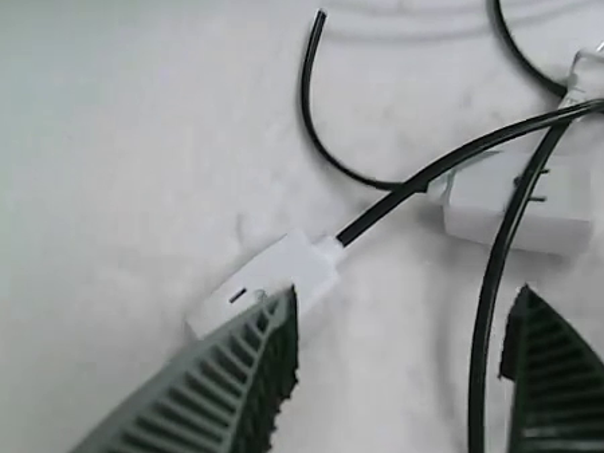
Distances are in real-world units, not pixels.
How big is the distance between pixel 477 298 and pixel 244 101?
113 millimetres

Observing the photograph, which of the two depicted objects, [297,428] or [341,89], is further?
[341,89]

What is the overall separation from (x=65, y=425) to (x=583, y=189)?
17.0 cm

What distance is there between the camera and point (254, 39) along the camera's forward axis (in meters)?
0.245

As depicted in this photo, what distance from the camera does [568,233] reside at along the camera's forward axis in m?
0.174

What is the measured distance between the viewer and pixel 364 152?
21.5 centimetres

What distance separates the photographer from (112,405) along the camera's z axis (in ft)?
0.633

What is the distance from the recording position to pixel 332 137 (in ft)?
0.722

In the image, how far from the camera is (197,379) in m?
0.100

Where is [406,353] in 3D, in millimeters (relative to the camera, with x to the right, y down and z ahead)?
(31, 37, 183)

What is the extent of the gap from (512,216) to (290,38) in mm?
120

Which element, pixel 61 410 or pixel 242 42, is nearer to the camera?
pixel 61 410

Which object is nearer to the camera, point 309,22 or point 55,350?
point 55,350

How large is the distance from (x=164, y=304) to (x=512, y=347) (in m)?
0.125

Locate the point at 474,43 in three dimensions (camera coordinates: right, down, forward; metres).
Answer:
(0.065, -0.069, 0.226)

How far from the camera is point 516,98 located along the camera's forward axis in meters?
0.214

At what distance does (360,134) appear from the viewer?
21.9cm
